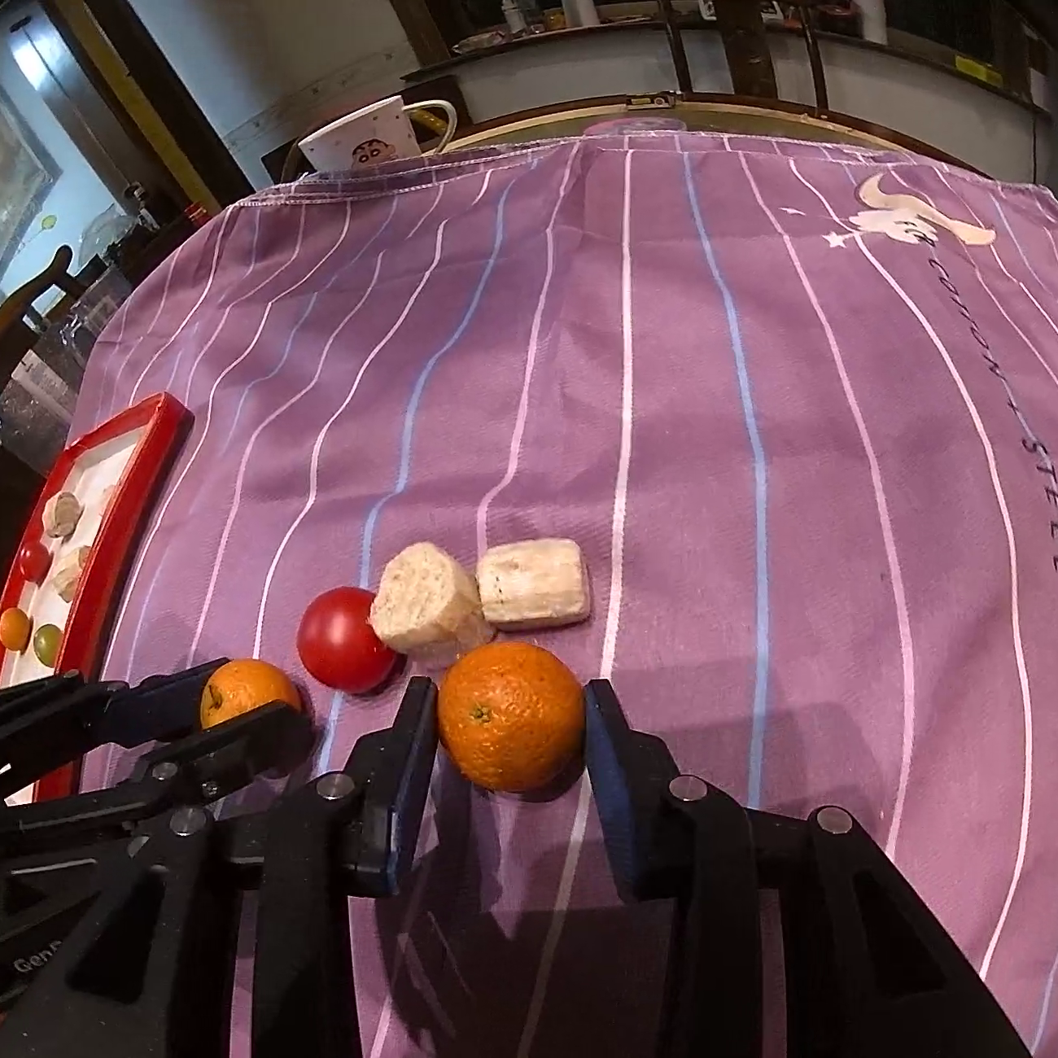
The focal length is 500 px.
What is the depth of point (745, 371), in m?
0.159
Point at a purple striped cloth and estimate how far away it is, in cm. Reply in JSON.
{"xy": [808, 391], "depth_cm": 14.8}
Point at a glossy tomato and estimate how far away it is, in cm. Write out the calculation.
Location: (338, 644)
Edge pixels: (322, 593), (364, 692)
Apparent span = sqrt((364 - 322)^2 + (692 - 593)^2) = 108 px
Physical span ≈ 3.1 cm
Depth = focal length * physical span / apparent span = 500 * 3.1 / 108 = 14.4 cm
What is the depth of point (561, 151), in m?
0.280
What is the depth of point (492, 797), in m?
0.122
